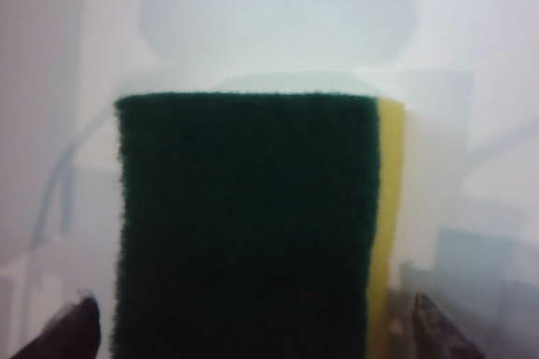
| jaw alignment to the sponge | 0.0 inches to the right / 0.6 inches up. |
| forward TCP travel left to the sponge | 0.6 inches. |
